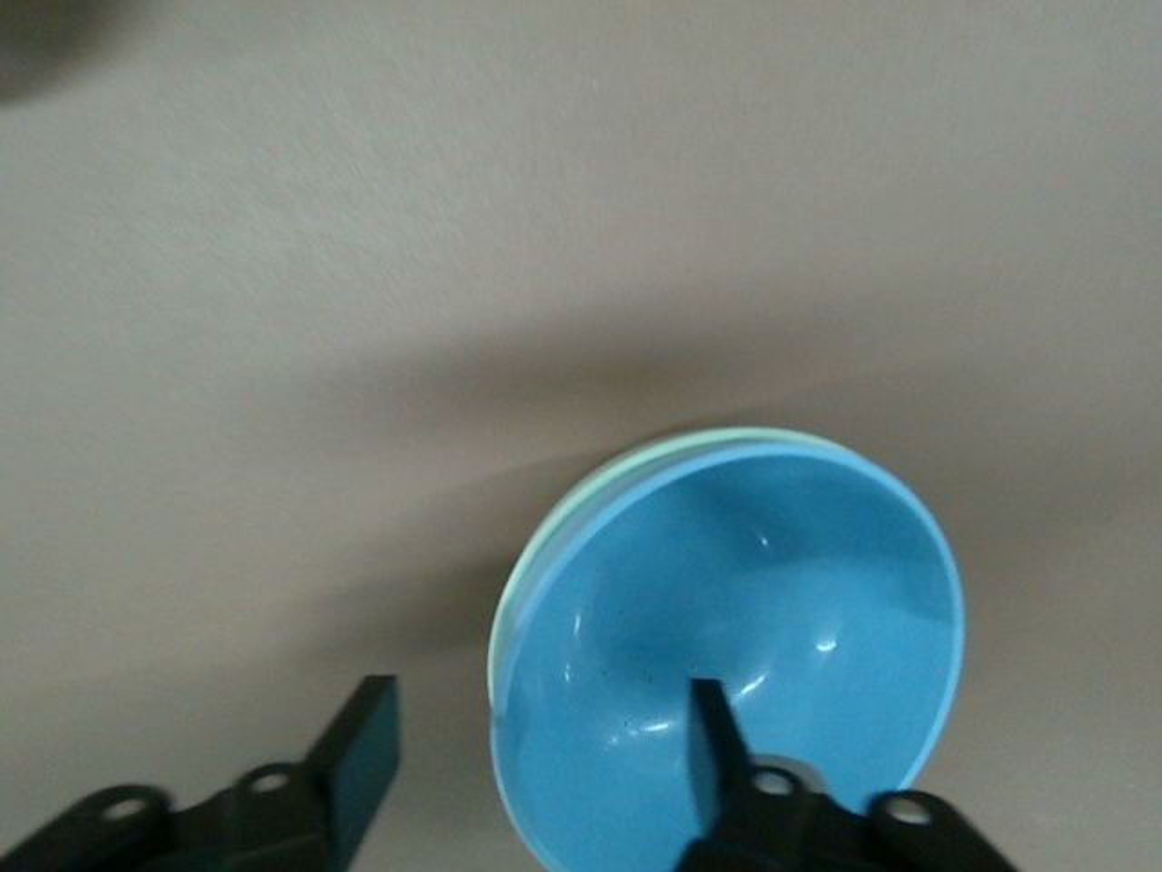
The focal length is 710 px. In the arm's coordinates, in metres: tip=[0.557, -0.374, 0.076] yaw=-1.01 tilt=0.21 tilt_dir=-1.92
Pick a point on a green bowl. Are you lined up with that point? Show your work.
Green bowl: pixel (523, 565)
Spot straight below the gripper: (529, 602)
Offset right in the picture ≈ -0.001 m
Offset up in the picture ≈ 0.022 m
Picture right, in the arm's axes = (cos(yaw), sin(yaw)) = (cos(-1.01), sin(-1.01)) = (0.532, -0.847)
Picture up, in the arm's axes = (-sin(yaw), cos(yaw)) = (0.847, 0.532)
Move = offset right × picture right + offset up × picture up = -0.001 × (0.532, -0.847) + 0.022 × (0.847, 0.532) = (0.018, 0.013) m
Goal = tip + move = (0.557, -0.374) + (0.018, 0.013) = (0.575, -0.361) m
Length of the move = √(0.018² + 0.013²) = 0.022 m
Lined up (within 0.02 m)? 0.022 ≥ 0.02, so no
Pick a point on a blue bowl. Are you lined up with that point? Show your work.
Blue bowl: pixel (763, 634)
Spot straight below the gripper: (529, 602)
Offset right in the picture ≈ 0.078 m
Offset up in the picture ≈ -0.021 m
Picture right, in the arm's axes = (cos(yaw), sin(yaw)) = (cos(-1.01), sin(-1.01)) = (0.532, -0.847)
Picture up, in the arm's axes = (-sin(yaw), cos(yaw)) = (0.847, 0.532)
Move = offset right × picture right + offset up × picture up = 0.078 × (0.532, -0.847) + (-0.021) × (0.847, 0.532) = (0.024, -0.077) m
Goal = tip + move = (0.557, -0.374) + (0.024, -0.077) = (0.581, -0.451) m
Length of the move = √(0.024² + (-0.077)²) = 0.081 m
Lined up (within 0.02 m)? 0.081 ≥ 0.02, so no
